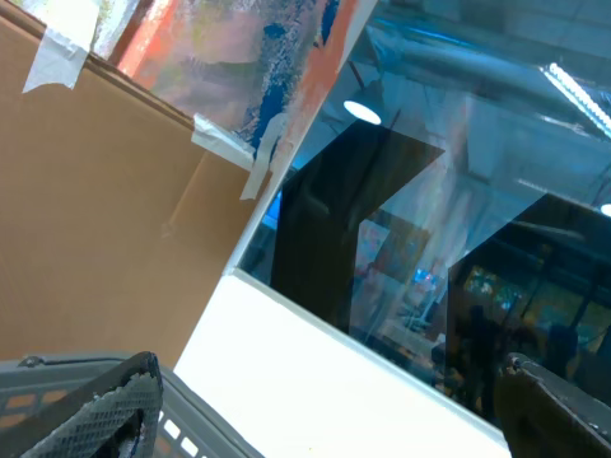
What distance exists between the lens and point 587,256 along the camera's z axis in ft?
2.273

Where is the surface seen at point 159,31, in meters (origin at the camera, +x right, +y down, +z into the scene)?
(-0.193, -0.262, 0.555)

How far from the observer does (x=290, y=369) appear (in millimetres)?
855

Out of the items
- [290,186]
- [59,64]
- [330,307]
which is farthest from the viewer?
[290,186]

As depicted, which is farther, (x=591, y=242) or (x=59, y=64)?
(x=591, y=242)

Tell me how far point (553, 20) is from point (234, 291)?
84.8 cm

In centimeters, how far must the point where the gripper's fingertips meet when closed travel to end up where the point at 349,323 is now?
77.2

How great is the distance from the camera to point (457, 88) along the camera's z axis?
32.39 inches

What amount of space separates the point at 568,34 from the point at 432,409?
29.49 inches

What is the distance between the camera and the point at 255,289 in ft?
3.032

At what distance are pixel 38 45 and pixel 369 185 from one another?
0.604 metres

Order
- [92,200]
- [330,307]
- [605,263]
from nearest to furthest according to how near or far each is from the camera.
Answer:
[92,200], [605,263], [330,307]

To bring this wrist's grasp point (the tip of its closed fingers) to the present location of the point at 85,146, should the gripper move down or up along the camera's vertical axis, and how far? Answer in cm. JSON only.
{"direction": "up", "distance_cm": 13.8}

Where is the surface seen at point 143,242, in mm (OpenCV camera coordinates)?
(-264, 22, 687)

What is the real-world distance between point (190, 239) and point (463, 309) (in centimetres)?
52.8

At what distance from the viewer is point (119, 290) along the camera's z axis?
2.263 ft

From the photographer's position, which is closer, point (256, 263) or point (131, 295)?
point (131, 295)

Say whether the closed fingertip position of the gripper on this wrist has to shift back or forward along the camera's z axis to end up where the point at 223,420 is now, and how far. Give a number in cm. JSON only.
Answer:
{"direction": "forward", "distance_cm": 41.9}

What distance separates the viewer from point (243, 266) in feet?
3.131

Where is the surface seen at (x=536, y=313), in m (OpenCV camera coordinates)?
(0.412, 0.151, 0.713)

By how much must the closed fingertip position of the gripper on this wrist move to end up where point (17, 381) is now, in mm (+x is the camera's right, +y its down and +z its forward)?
(-302, 123, 343)

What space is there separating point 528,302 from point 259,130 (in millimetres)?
593

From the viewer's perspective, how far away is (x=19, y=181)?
49.1 cm

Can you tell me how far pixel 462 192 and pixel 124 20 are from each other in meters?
0.625

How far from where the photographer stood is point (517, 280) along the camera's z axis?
2.399ft

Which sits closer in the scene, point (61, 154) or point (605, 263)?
point (61, 154)

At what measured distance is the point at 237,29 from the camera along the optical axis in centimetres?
65.6
